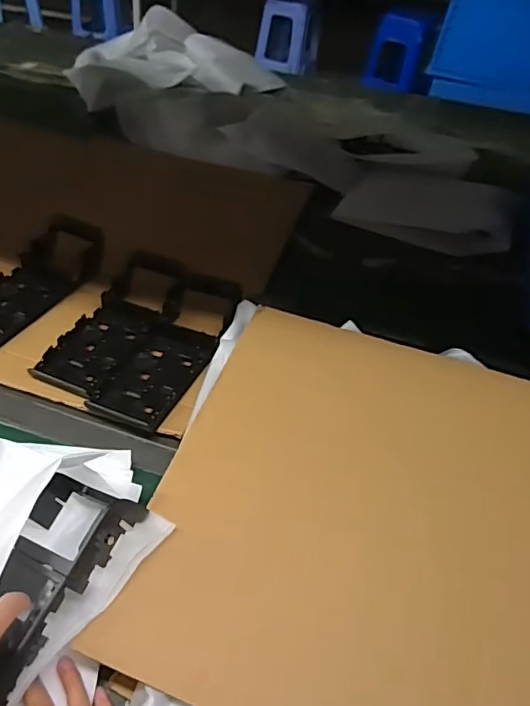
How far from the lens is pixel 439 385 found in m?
0.522

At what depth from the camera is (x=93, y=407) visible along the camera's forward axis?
0.479 metres

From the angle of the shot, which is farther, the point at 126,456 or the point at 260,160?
the point at 260,160

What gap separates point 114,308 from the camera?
0.614 meters

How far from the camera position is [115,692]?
0.307 metres

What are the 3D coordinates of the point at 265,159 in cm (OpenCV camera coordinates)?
(-1.1, -30.7, 93.8)

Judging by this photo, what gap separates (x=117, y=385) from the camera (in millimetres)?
506

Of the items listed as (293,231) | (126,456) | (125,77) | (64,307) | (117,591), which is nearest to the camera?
(117,591)

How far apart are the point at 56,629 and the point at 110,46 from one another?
1.168 m

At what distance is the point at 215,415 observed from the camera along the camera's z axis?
44.9 cm

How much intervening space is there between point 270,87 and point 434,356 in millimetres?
945

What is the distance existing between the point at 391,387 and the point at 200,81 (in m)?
0.875

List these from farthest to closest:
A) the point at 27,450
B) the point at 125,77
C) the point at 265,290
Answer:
the point at 125,77, the point at 265,290, the point at 27,450

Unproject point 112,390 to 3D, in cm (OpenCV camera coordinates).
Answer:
(-15.6, 4.0, 50.0)

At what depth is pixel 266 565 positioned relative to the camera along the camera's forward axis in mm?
371

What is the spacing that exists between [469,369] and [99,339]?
38.6 cm

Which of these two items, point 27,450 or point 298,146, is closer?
point 27,450

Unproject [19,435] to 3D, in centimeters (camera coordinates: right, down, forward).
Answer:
(-24.1, 8.2, 46.4)

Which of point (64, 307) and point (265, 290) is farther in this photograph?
point (265, 290)

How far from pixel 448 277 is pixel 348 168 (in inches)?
12.16

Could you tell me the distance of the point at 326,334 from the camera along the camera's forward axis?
54.9 cm

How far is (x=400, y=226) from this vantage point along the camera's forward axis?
84.4cm

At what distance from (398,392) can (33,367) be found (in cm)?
37.1
